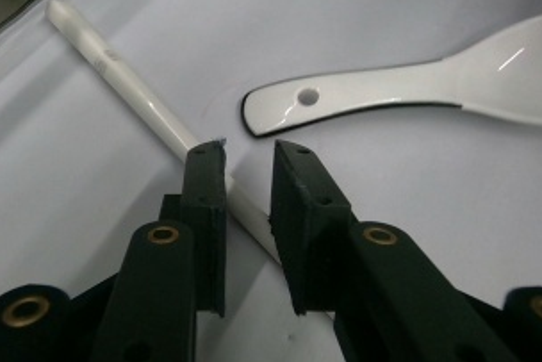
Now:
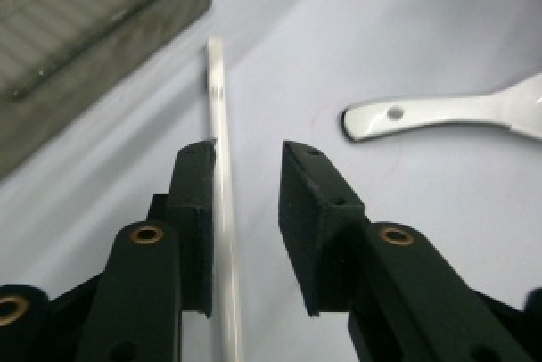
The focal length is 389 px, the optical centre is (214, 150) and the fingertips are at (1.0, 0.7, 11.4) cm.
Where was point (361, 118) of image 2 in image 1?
[264, 106]
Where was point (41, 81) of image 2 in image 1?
out of view
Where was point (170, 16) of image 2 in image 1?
out of view
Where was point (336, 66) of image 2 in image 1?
[242, 34]
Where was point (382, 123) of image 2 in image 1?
[291, 113]
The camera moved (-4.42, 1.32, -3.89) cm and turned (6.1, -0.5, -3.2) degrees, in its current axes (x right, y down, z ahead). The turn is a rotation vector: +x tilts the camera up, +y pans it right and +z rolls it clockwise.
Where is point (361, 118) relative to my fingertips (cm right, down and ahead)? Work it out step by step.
Match in image 1: (264, 106)
Lens distortion: small
With the camera's turn undone = (264, 106) rotated by (-6.1, 0.5, 3.2) degrees = (268, 150)
Shift in x = 268 - 361 = -93 px
Pixels from centre = 268 - 214 = 54 px
Depth = (focal length * move right - pixels from centre * move ahead) / shift = (389 * (-4.42) - 54 * (-3.89)) / (-93) = (-1719.38 - (-210.06)) / (-93) = -1509.32 / (-93) = 16.2 cm
Right of the camera = (x - centre x) * depth / focal length = (361 - 214) * 16.2 / 389 = 6.1 cm
Down from the camera = (y - centre y) * depth / focal length = (118 - 150) * 16.2 / 389 = -1.3 cm
From the fingertips = (right, down, depth) - fingertips = (6.1, -1.3, 16.2) - (1.0, 0.7, 11.4) = (5.1, -2.0, 4.8) cm
Between the fingers? no
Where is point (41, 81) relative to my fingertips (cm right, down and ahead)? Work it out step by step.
Match in image 1: out of view, so can't triangulate
Estimated depth ~ 12.6 cm
Right of the camera = (x - centre x) * depth / focal length = (41 - 214) * 12.6 / 389 = -5.6 cm
Down from the camera = (y - centre y) * depth / focal length = (81 - 150) * 12.6 / 389 = -2.2 cm
From the fingertips = (right, down, depth) - fingertips = (-5.6, -2.2, 12.6) - (1.0, 0.7, 11.4) = (-6.6, -2.9, 1.2) cm
Between the fingers? no
